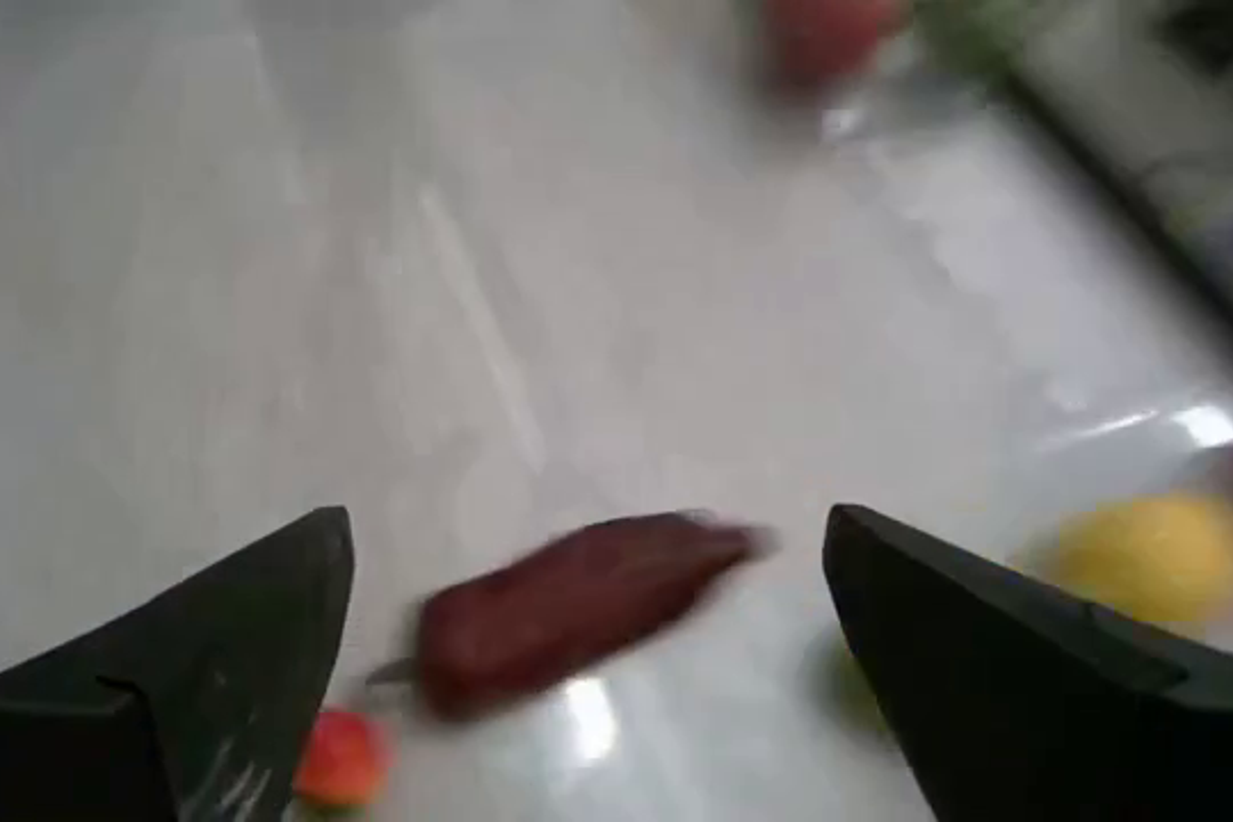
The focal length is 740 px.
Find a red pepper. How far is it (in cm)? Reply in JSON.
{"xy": [519, 626], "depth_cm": 22.0}
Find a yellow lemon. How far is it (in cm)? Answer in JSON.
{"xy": [1142, 558], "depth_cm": 24.9}
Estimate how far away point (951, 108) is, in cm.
43.8
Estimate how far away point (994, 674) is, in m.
0.073
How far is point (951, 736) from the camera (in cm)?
8.0
